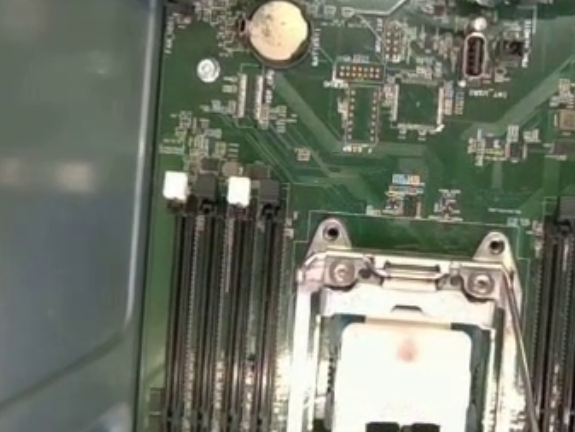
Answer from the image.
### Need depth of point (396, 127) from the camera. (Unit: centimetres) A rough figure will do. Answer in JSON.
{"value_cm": 23}

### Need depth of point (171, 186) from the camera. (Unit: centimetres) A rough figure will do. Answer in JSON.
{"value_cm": 22}

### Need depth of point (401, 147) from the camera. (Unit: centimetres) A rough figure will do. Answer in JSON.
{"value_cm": 23}

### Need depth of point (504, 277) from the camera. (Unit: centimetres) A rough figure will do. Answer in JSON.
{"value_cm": 22}

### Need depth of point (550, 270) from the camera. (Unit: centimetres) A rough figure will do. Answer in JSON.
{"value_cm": 22}

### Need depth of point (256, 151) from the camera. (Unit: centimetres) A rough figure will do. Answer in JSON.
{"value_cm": 23}

